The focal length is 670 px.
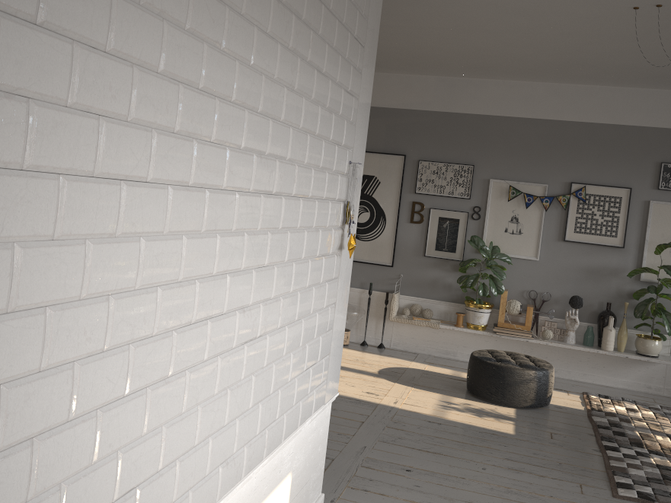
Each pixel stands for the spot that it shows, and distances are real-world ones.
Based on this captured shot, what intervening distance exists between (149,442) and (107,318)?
0.41 meters

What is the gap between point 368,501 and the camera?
11.9ft

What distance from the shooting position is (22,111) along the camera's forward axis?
1.08 metres

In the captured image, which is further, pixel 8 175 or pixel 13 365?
pixel 13 365

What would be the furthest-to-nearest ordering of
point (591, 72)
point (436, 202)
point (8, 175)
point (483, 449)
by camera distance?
point (436, 202) → point (591, 72) → point (483, 449) → point (8, 175)

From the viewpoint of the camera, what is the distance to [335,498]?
3.60 metres

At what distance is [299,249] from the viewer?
2.54 meters

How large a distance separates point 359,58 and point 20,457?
2.27m

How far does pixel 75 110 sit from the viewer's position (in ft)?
3.99

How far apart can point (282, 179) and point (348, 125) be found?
81 centimetres

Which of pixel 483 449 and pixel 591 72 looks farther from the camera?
pixel 591 72

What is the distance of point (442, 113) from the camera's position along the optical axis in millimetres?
7196

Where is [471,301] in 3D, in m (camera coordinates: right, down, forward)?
(1.42, 0.52, 7.11)

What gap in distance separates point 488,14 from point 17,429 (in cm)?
440

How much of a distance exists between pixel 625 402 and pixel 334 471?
3427 mm

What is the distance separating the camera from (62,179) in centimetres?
121

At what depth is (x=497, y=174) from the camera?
707 cm

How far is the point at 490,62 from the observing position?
6.27 meters

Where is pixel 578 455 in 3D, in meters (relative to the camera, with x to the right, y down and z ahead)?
(1.67, 1.40, 4.71)

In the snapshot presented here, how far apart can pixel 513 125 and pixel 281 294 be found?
524cm

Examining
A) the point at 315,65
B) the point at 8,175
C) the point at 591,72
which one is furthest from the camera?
the point at 591,72

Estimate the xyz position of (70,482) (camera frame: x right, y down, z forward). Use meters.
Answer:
(-0.53, 0.46, 1.36)

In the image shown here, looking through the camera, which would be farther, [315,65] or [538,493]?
[538,493]
